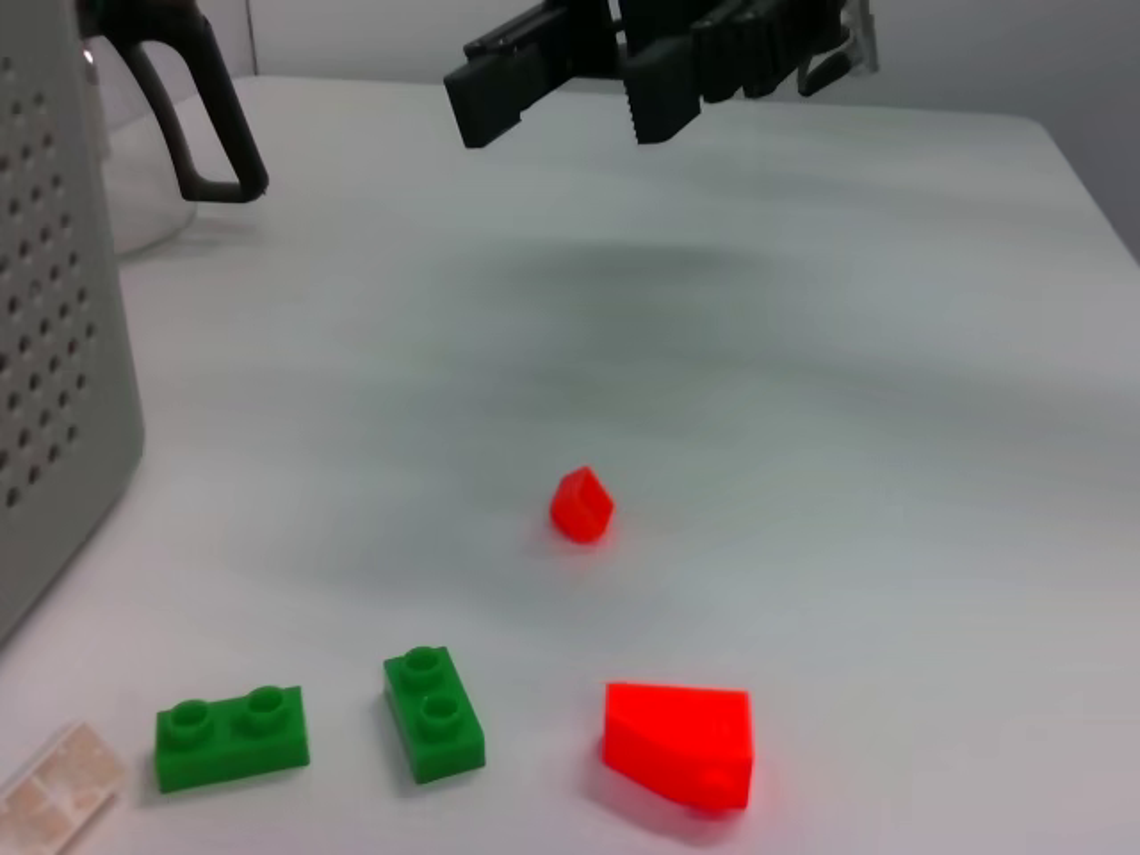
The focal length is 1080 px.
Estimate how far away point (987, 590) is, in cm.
29.4
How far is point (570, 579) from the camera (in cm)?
29.7
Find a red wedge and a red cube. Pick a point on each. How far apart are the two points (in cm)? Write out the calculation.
Red wedge: pixel (677, 745), depth: about 22.6 cm
Red cube: pixel (583, 504), depth: about 30.9 cm
Gap across the image: about 4.8 cm
Depth gap = 30.9 - 22.6 = 8.3 cm
Total distance = sqrt(gap across the image^2 + depth gap^2) = sqrt(4.8^2 + 8.3^2) = 9.6 cm
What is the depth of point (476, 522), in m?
0.321
